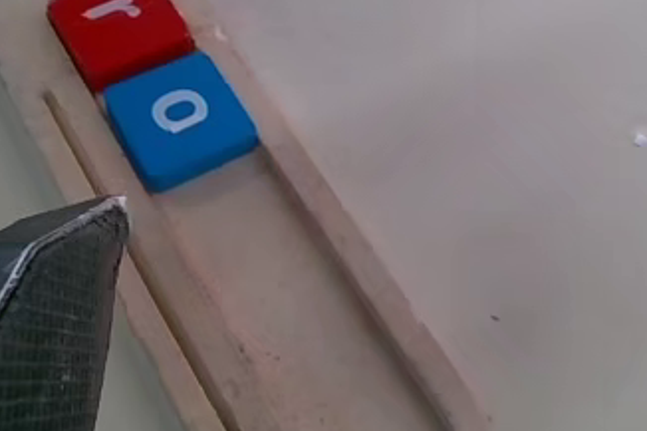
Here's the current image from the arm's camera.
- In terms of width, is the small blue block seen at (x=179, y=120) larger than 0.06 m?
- no
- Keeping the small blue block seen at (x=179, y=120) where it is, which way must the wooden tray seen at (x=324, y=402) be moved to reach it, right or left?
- left
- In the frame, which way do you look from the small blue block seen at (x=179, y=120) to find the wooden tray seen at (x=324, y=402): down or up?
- down
